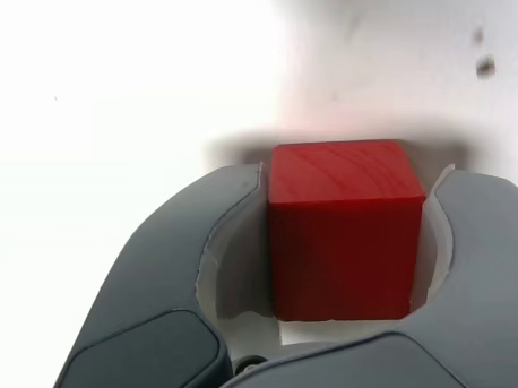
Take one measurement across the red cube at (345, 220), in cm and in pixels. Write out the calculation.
True size ≈ 5.4 cm
Edge pixels: (344, 143), (348, 320)
Apparent size = sqrt((348 - 344)^2 + (320 - 143)^2) = 177 px
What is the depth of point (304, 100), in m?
0.139
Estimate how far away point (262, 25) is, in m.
0.129
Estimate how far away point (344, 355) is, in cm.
6.1
